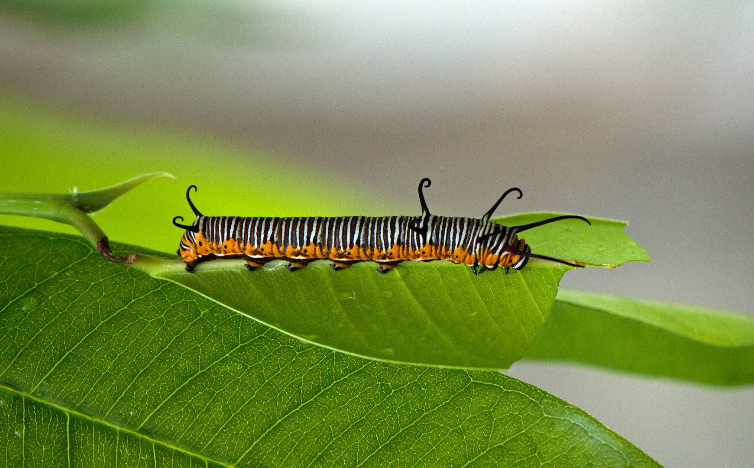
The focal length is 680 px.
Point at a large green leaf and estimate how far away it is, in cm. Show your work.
Pixel: (419, 300)
Edge pixels: (159, 277), (645, 258)
Apparent size = √((645 - 159)² + (277 - 258)²) = 486 px
Physical size ≈ 6.2 cm
Distance from the camera = focal length × physical size / apparent size = 680 × 6.2 / 486 = 8.7 cm
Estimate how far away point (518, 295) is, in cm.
8.8
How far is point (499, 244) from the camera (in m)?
0.10
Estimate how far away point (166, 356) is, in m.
0.09
